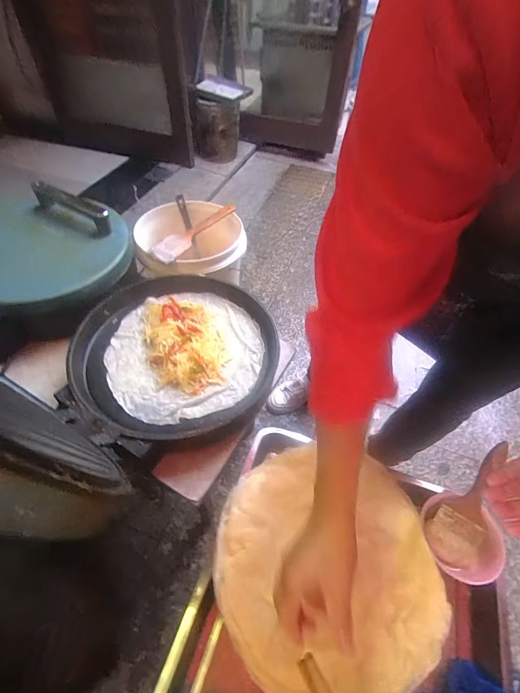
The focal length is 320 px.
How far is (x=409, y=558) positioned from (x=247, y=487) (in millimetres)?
245

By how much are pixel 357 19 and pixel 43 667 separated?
10.514ft

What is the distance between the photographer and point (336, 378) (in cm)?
31.5

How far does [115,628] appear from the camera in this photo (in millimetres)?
719

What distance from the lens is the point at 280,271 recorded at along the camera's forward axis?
1.518m

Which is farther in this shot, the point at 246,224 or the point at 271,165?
the point at 271,165

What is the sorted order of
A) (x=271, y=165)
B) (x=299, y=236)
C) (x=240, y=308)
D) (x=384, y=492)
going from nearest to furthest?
(x=384, y=492), (x=240, y=308), (x=299, y=236), (x=271, y=165)

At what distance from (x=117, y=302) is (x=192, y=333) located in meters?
0.179

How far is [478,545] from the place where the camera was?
0.465m

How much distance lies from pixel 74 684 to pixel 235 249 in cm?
95.9

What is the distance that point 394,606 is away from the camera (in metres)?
0.422

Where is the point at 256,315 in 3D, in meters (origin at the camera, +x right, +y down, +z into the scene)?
(-0.008, -0.062, 0.645)

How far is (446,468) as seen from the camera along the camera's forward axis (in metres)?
1.121

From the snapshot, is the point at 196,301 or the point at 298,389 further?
the point at 298,389

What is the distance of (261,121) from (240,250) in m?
1.976

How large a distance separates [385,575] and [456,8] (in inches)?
21.97

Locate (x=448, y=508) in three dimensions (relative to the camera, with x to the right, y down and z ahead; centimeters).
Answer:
(28.1, 24.3, 48.3)

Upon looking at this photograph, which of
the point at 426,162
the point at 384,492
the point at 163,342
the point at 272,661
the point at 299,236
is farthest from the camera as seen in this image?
the point at 299,236

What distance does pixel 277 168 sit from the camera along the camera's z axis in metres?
2.256

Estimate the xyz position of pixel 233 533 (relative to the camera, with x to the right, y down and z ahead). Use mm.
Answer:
(-36, 256, 441)

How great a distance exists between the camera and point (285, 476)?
0.498 metres

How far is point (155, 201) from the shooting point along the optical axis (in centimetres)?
187.4

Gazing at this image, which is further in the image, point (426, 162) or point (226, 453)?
point (226, 453)
